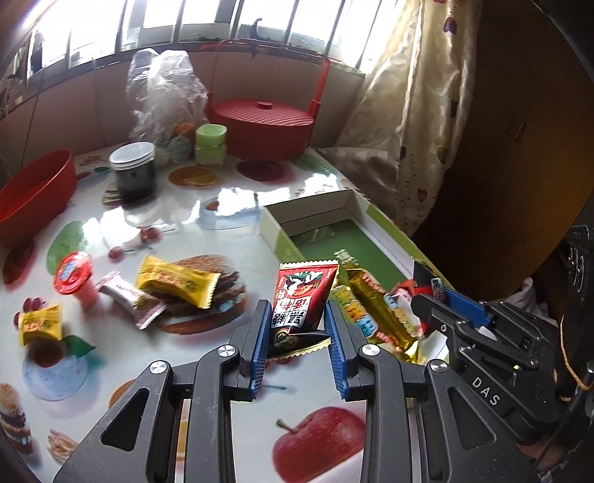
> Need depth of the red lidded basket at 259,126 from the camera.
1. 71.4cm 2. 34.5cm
2
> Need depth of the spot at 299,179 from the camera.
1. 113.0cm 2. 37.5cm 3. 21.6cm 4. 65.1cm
2
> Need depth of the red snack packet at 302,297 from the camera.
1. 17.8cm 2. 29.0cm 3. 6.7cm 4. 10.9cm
4
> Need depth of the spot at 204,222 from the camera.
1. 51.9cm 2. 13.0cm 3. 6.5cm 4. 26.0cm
4
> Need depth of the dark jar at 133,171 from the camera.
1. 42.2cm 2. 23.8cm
2
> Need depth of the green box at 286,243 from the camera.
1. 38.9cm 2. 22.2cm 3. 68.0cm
2
